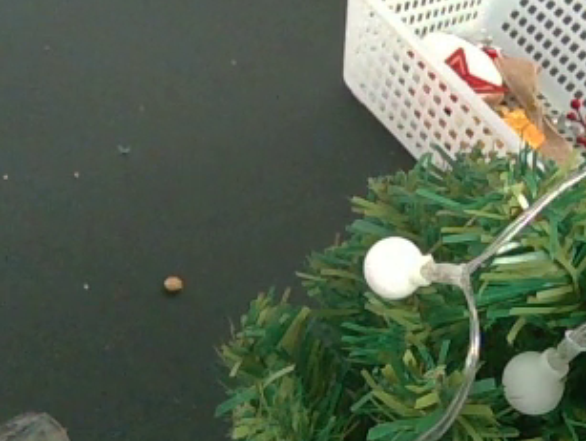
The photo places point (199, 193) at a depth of 18.6 in.
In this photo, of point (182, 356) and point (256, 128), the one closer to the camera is point (182, 356).
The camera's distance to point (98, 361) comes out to 15.4 in.
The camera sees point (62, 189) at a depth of 17.6 in.
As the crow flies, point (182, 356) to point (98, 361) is 1.6 in.
